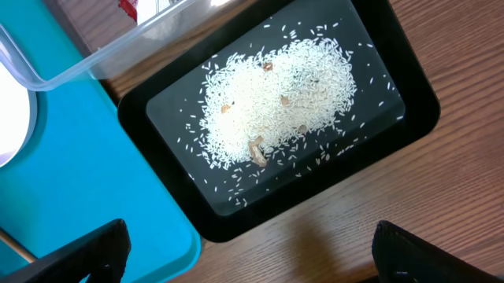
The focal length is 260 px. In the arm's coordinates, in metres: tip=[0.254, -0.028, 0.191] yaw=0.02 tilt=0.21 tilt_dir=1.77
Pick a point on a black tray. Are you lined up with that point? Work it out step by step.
Black tray: at (221, 220)
Where the gripper would land: (257, 132)
Error right in the picture ≈ -0.043 m
Error up in the picture ≈ -0.110 m
Picture right, in the arm's axes = (cos(yaw), sin(yaw)) = (cos(0.02), sin(0.02)) = (1.000, 0.020)
Picture up, in the arm's axes = (-sin(yaw), cos(yaw)) = (-0.020, 1.000)
Move = error right × picture right + error up × picture up = -0.043 × (1.000, 0.020) + (-0.110) × (-0.020, 1.000) = (-0.041, -0.111) m
Goal = tip + move = (0.254, -0.028) + (-0.041, -0.111) = (0.213, -0.139) m
Distance to move = √((-0.041)² + (-0.111)²) = 0.118 m
Lined up (within 0.02 m)? 0.118 ≥ 0.02, so no
